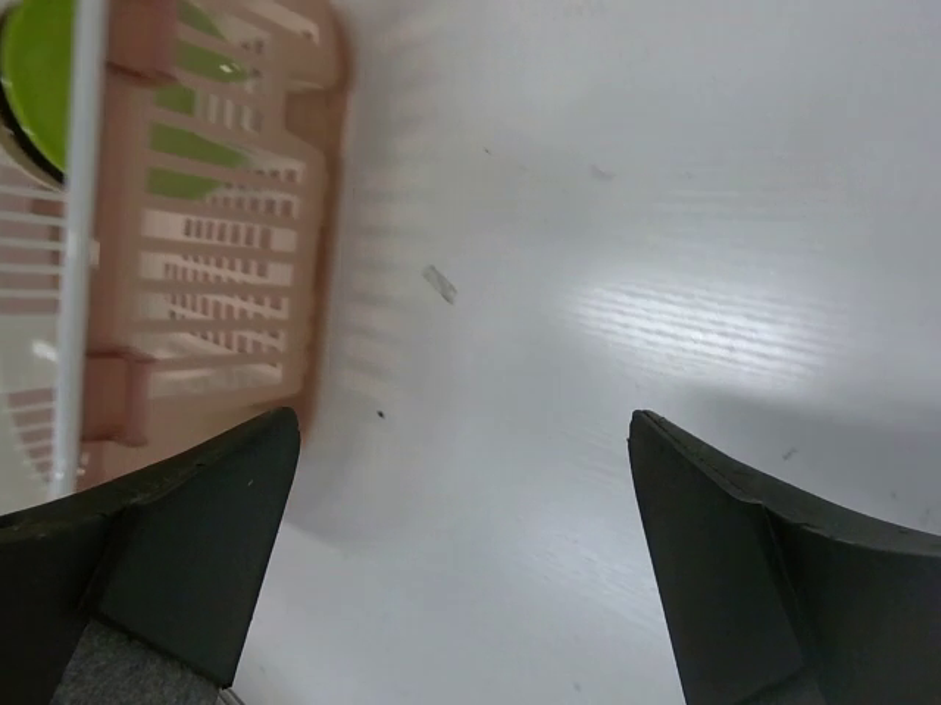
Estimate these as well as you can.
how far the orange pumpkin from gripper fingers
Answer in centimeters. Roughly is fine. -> Not in this picture
Where in the image do you see the green plate, and how far from the camera (in centimeters)? -> (37,74), 35 cm
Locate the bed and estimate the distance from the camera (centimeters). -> No bed visible
